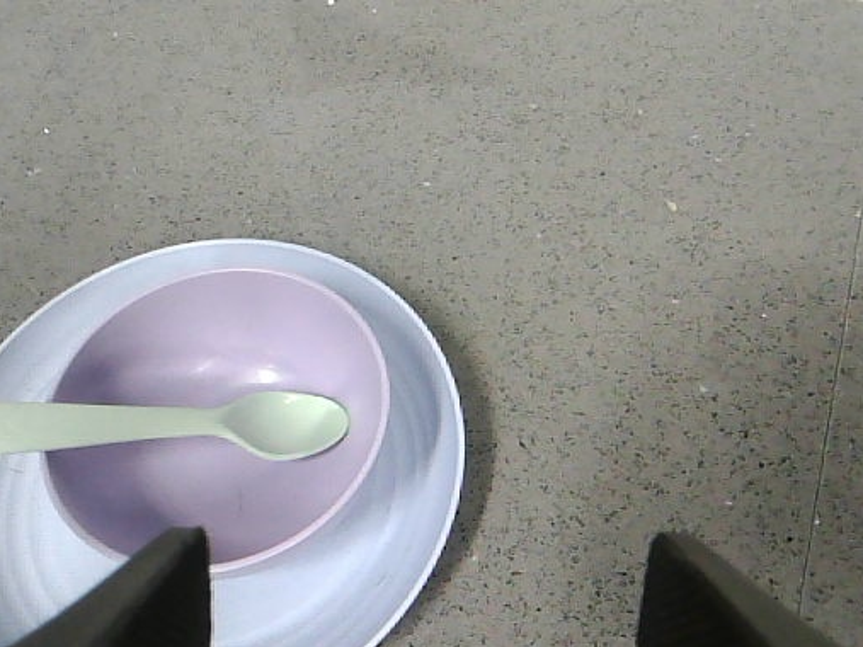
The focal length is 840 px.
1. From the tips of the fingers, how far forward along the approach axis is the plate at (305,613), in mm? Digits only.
179
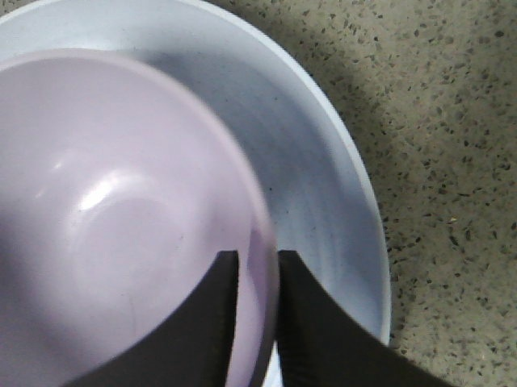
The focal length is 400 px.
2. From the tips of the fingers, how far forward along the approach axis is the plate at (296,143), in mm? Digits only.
35
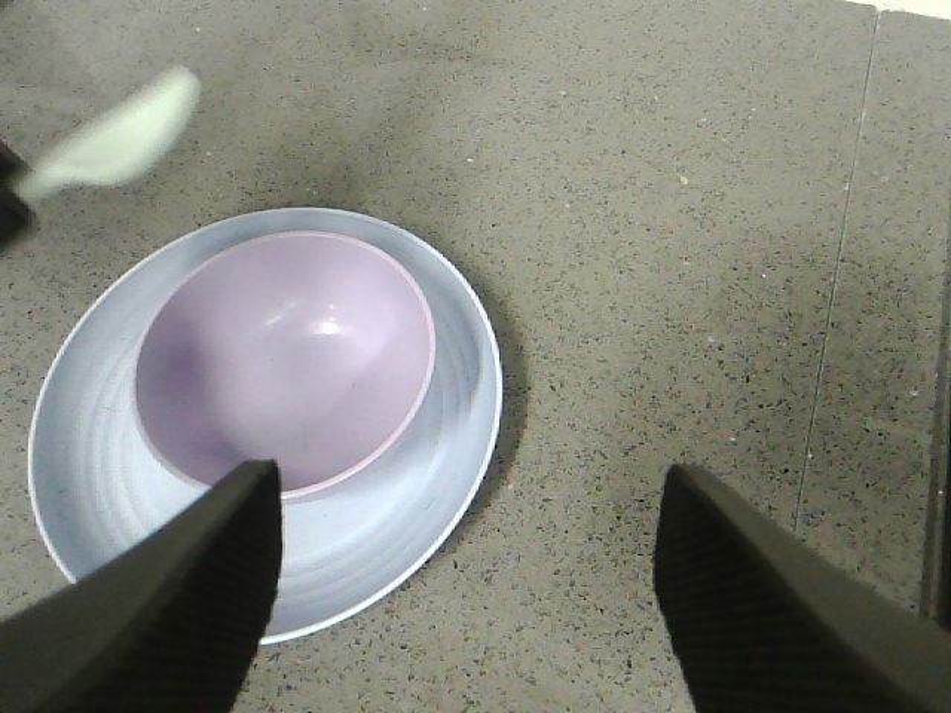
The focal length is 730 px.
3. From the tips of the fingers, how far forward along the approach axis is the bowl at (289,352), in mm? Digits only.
249
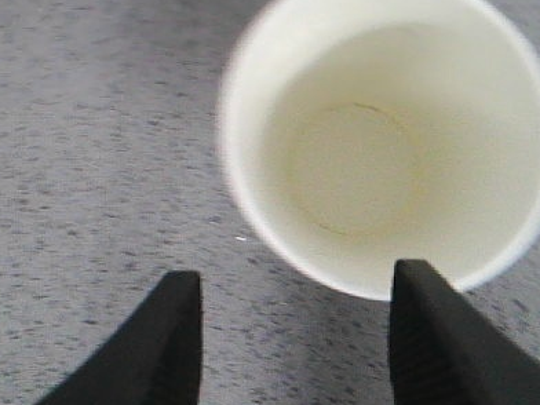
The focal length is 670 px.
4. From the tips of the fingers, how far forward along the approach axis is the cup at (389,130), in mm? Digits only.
189
